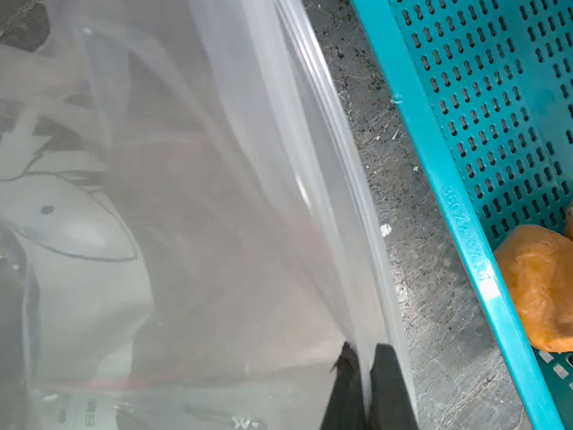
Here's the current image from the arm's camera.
Input: Find the depth of the spot at 521,60.
A. 239 millimeters B. 119 millimeters
Output: A. 239 millimeters
Input: What is the depth value of the spot at 430,339?
A. 2323 millimeters B. 564 millimeters C. 278 millimeters D. 1144 millimeters
Output: C. 278 millimeters
Input: The spot at 549,46 is how far from the camera?
A. 339 millimeters B. 237 millimeters
Output: B. 237 millimeters
Input: camera to the spot at 492,55 distance pls
A. 352 millimeters B. 162 millimeters C. 239 millimeters
Output: C. 239 millimeters
Input: Tell me the distance from the viewpoint to the spot at 441,350.
A. 279 millimeters B. 156 millimeters C. 499 millimeters D. 87 millimeters
Output: A. 279 millimeters
